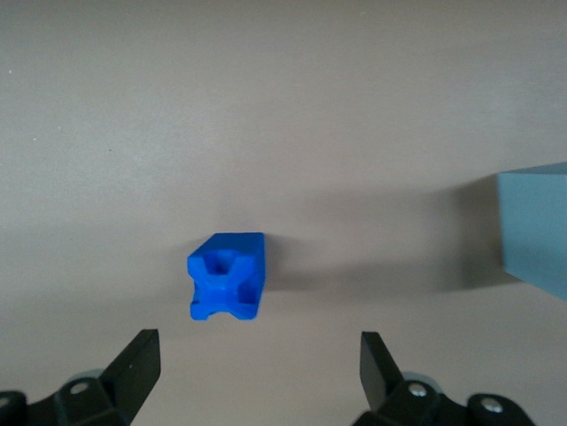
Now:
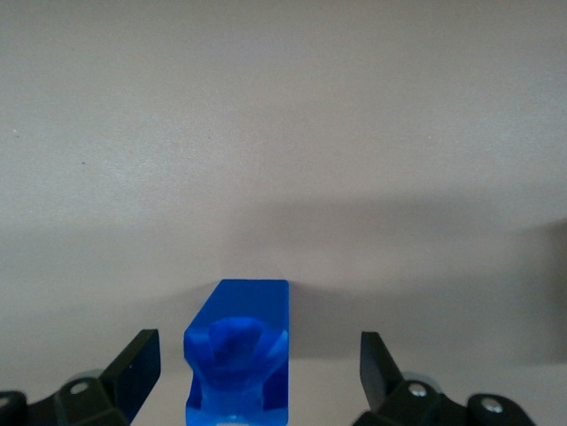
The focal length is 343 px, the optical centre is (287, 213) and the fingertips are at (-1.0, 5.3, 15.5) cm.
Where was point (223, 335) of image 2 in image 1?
[213, 260]
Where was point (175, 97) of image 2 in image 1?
[176, 98]
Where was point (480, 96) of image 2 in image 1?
[401, 92]
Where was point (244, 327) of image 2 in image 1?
[228, 255]
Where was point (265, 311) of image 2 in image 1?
[244, 247]
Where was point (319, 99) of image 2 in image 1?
[282, 97]
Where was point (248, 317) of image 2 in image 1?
[231, 249]
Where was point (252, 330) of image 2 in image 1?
[232, 256]
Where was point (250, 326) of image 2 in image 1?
[232, 255]
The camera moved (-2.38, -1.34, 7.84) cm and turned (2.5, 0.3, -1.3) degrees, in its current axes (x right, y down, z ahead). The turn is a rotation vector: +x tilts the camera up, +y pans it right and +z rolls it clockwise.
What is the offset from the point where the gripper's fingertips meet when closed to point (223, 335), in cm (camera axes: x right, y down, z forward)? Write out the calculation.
In image 1: (213, 260)
Lens distortion: small
Without the rotation = (213, 260) rotated by (-2.5, -0.3, 1.3) degrees = (209, 274)
Shift in y = 274 - 335 = -61 px
Pixels from centre = 274 - 213 = 61 px
Depth = (focal length * move down - pixels from centre * move ahead) / shift = (343 * (-1.34) - 61 * 7.84) / (-61) = (-459.62 - 478.24) / (-61) = -937.86 / (-61) = 15.4 cm
Right of the camera = (x - centre x) * depth / focal length = (223 - 287) * 15.4 / 343 = -2.9 cm
Down from the camera = (y - centre y) * depth / focal length = (335 - 213) * 15.4 / 343 = 5.5 cm
Offset = (right, down, depth) - fingertips = (-2.9, 5.5, 15.4) - (-1.0, 5.3, 15.5) = (-1.9, 0.2, -0.1) cm
Between the fingers? yes
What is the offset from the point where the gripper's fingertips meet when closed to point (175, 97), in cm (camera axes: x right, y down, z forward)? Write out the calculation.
In image 1: (176, 98)
Lens distortion: small
Without the rotation = (176, 98) rotated by (-2.5, -0.3, 1.3) degrees = (178, 112)
Shift in y = 112 - 97 = 15 px
Pixels from centre = 112 - 213 = -101 px
Depth = (focal length * move down - pixels from centre * move ahead) / shift = (343 * (-1.34) - (-101) * 7.84) / 15 = (-459.62 - (-791.84)) / 15 = 332.22 / 15 = 22.1 cm
Right of the camera ~ -7.3 cm
Down from the camera ~ -7.6 cm
Offset = (right, down, depth) - fingertips = (-7.3, -7.6, 22.1) - (-1.0, 5.3, 15.5) = (-6.3, -12.9, 6.6) cm
Between the fingers? no
